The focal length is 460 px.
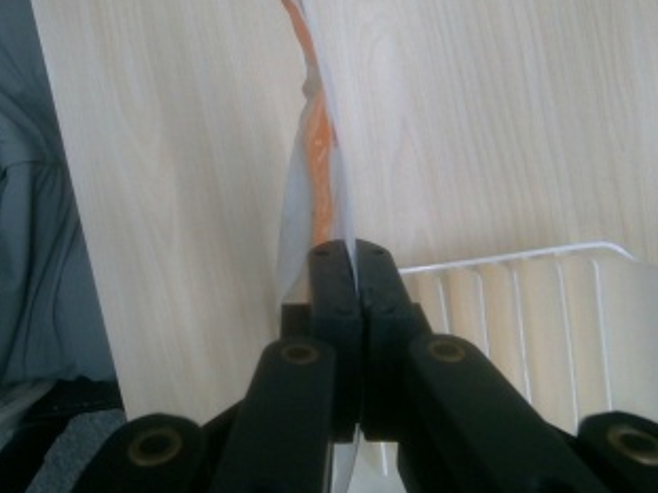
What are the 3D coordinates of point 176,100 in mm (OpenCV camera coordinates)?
(-116, -111, 343)

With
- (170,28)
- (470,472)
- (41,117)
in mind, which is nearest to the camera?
(470,472)

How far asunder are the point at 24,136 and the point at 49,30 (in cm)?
9.1

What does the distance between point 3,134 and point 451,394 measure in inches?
16.88

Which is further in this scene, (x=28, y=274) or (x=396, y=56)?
(x=28, y=274)

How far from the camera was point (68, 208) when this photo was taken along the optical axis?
1.341ft

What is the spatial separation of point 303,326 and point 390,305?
0.02 m

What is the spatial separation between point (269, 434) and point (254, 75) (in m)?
0.34

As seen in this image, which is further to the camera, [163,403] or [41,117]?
[41,117]

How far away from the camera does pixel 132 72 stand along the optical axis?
0.34 meters

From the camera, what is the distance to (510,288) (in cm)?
34.7

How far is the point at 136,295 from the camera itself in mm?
345

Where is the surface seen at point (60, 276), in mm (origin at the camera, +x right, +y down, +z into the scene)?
(-243, 27, 401)

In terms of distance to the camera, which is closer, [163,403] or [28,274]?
[163,403]

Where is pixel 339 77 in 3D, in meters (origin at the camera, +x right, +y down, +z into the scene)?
(0.008, -0.130, 0.354)

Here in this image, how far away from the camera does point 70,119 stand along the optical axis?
33.6cm

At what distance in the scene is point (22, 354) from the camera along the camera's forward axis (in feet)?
1.34

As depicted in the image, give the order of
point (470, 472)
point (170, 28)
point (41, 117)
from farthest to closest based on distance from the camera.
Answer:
point (41, 117) > point (170, 28) > point (470, 472)

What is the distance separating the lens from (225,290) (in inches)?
13.82

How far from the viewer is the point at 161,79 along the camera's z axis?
34.2 cm

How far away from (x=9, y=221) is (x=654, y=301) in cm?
48.4

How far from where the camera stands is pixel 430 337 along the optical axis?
7.6cm

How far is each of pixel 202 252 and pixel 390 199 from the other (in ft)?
0.49
